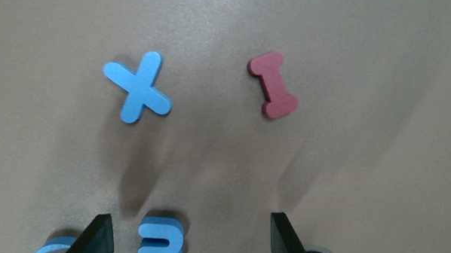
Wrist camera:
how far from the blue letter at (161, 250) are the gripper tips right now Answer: about 2.3 cm
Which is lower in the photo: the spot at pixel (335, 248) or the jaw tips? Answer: the spot at pixel (335, 248)
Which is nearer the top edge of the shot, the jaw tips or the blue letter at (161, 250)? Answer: the jaw tips
